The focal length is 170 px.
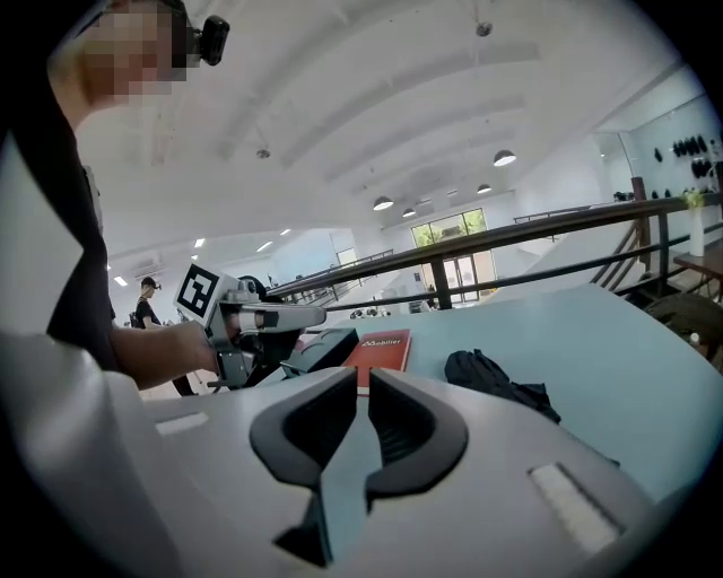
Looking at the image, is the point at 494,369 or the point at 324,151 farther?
the point at 324,151

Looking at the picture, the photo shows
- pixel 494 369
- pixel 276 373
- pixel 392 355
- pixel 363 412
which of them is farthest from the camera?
pixel 276 373

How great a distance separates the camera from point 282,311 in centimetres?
19.1

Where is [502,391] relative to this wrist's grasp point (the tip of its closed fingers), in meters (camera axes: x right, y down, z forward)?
(0.223, 0.117, 0.093)

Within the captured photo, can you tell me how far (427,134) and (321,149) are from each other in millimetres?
2554

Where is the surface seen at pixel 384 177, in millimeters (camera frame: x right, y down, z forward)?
(600, -3322, 4785)

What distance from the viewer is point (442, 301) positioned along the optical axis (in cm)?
77.4

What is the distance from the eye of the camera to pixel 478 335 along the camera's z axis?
0.425 meters

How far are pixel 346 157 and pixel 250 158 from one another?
2.165m

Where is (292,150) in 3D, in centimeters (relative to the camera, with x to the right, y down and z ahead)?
(-149.4, -272.3, 278.1)

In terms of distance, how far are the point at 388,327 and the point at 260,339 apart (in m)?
0.508

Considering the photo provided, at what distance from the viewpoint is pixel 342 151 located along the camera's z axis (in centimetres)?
333.3

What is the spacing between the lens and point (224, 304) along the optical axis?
16.7 cm

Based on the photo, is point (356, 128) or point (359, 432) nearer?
point (359, 432)

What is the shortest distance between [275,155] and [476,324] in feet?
13.498

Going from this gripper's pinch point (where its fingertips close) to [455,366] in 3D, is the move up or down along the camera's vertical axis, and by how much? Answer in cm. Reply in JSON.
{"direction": "down", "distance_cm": 10.9}

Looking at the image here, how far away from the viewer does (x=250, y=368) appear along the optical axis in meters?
0.181

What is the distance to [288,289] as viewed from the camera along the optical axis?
1.216m

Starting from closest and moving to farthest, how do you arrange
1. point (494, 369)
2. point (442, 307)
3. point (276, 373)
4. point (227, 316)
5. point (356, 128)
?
1. point (227, 316)
2. point (494, 369)
3. point (276, 373)
4. point (442, 307)
5. point (356, 128)

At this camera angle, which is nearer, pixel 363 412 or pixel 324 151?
pixel 363 412

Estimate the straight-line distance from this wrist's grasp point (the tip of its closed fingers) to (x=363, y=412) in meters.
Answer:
0.297

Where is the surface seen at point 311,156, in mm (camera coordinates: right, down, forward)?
(-1196, -2827, 3145)

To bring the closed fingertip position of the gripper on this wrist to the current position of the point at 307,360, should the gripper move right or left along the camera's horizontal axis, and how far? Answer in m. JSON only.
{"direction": "left", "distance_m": 0.156}

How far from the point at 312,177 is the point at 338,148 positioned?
1085mm

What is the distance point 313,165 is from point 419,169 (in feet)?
10.739

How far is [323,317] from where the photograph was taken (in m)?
0.201

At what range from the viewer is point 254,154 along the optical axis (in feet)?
7.847
